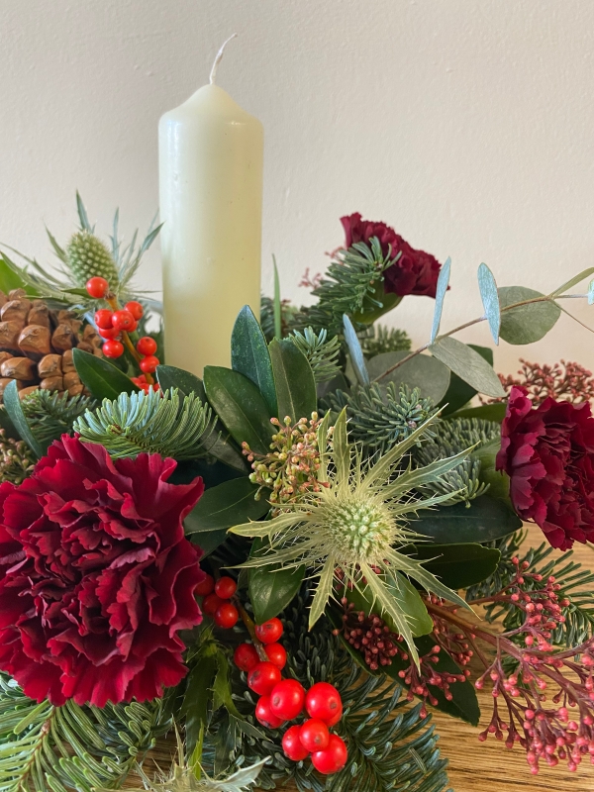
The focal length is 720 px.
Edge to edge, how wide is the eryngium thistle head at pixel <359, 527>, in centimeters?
around 7.3 centimeters
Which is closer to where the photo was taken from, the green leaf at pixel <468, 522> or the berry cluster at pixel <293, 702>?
the berry cluster
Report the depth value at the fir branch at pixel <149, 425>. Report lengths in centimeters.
around 24.4 centimeters
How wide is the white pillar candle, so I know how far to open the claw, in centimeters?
around 4.4 centimeters
